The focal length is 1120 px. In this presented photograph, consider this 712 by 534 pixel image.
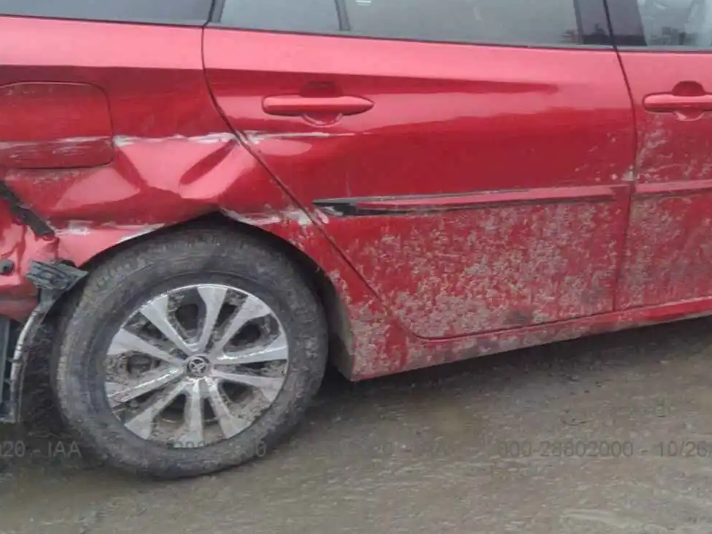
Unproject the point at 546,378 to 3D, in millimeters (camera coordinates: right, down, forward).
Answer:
(629, 367, 3669)

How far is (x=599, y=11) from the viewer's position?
123 inches

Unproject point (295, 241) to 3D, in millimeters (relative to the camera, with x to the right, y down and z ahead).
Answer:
(-161, -69, 3037)

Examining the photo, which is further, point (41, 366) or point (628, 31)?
point (41, 366)

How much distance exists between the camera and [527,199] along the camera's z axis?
10.3 ft

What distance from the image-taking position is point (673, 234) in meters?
3.31

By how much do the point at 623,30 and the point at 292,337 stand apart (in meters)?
1.29

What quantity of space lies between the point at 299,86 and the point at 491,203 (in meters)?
0.64

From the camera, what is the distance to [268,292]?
3.08m

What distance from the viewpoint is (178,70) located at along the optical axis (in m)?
2.84

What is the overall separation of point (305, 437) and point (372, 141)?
97cm

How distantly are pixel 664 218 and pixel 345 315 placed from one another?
1.00 metres

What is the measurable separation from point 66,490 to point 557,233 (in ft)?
5.08

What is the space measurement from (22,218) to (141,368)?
50 cm

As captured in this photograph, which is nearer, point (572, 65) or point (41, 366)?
point (572, 65)

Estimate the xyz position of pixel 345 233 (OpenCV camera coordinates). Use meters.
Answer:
(-0.03, -0.09, 3.06)

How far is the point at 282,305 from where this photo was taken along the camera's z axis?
10.2ft

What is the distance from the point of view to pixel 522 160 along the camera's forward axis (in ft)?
10.1

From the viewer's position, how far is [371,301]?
317cm

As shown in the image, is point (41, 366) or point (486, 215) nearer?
point (486, 215)

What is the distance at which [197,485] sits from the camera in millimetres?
3221
